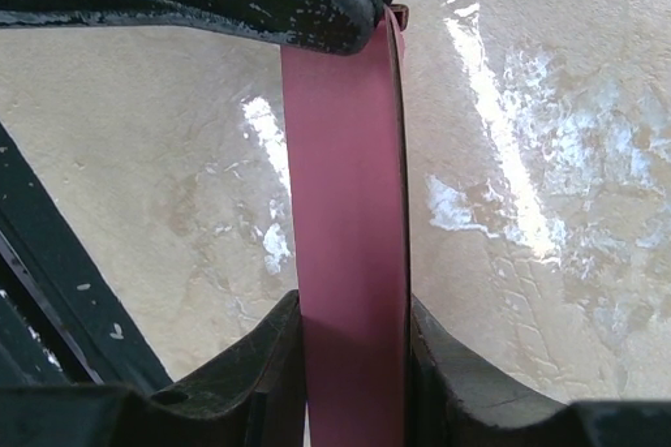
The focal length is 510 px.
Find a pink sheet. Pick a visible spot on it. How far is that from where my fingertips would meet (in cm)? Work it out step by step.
Where the fingertips would meet: at (353, 300), depth ≈ 14.9 cm
Pink sheet: at (343, 116), depth ≈ 10.4 cm
Forward = object depth - fingertip depth = 10.4 - 14.9 = -4.5 cm
Right of the fingertips ≈ -0.2 cm
Down from the fingertips ≈ -4.2 cm
Total distance = √(forward² + right² + down²) = √((-4.5)² + (-0.2)² + (-4.2)²) = 6.2 cm
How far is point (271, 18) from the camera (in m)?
0.074
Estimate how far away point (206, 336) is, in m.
0.219
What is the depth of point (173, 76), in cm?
18.3
